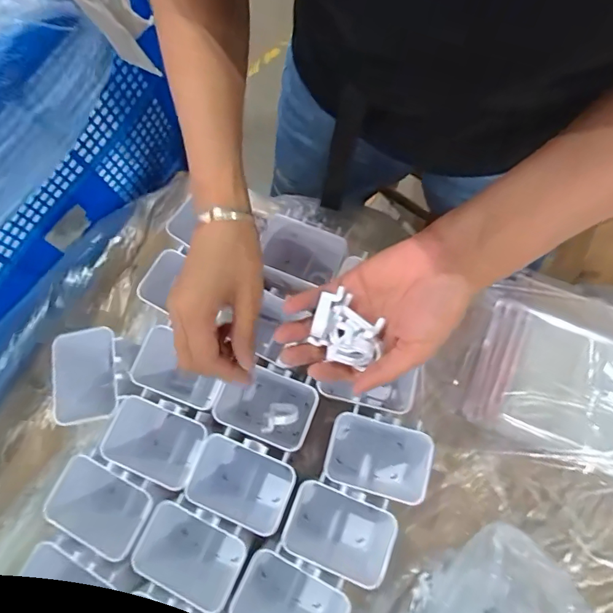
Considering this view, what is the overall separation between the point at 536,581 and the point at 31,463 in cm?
52.7

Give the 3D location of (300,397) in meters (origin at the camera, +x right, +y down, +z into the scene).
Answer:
(-0.007, 0.105, 0.498)

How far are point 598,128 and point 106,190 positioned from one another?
0.639 metres

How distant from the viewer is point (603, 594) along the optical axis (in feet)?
1.402

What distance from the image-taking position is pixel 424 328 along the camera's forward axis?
27.2 cm

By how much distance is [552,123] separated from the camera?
293 mm

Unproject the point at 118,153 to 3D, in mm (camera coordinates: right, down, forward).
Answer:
(-282, -230, 647)

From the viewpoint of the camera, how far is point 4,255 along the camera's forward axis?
1.875ft

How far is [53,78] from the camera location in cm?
50.8

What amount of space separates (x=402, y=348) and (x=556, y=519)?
1.058 ft

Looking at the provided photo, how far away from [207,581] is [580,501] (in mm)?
397

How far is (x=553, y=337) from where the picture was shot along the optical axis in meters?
0.508

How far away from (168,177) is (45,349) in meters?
0.398

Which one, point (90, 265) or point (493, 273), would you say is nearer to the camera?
point (493, 273)

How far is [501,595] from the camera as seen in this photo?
37.8 centimetres

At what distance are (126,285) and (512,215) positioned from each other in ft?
1.477

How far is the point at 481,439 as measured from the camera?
475 mm

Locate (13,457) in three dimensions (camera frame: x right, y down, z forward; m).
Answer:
(-0.330, 0.170, 0.485)

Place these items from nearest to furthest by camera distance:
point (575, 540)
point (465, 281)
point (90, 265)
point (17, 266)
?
point (465, 281)
point (575, 540)
point (90, 265)
point (17, 266)

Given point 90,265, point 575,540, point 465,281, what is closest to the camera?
point 465,281

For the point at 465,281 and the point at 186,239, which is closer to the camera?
the point at 465,281

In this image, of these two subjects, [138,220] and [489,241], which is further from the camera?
[138,220]

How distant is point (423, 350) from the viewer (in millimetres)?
272
